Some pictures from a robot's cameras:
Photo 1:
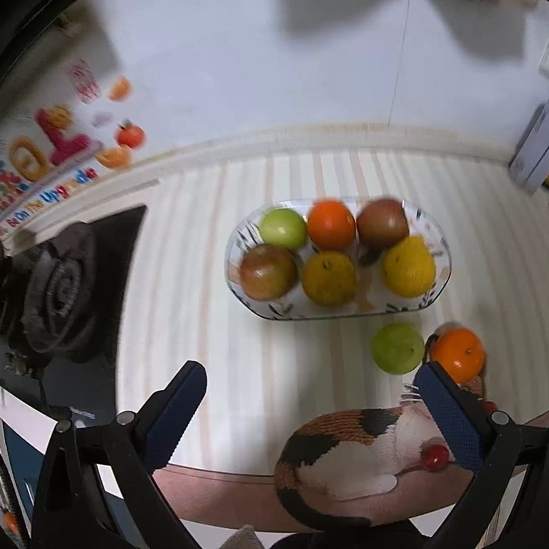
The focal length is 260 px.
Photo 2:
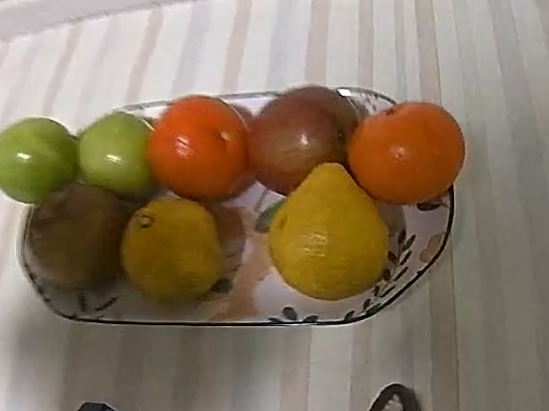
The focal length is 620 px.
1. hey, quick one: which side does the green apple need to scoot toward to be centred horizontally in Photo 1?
left
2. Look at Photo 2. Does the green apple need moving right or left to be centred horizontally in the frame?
right
